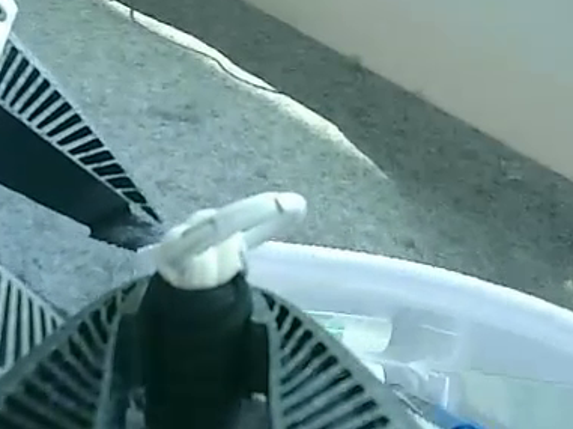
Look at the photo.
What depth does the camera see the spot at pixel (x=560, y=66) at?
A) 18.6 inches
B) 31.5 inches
A)
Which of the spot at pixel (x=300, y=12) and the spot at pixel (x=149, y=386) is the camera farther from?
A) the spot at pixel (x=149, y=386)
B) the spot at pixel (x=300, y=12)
B)
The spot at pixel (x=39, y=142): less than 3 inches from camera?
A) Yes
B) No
B)
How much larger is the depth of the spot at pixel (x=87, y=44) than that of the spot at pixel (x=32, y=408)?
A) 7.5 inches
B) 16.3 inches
B)
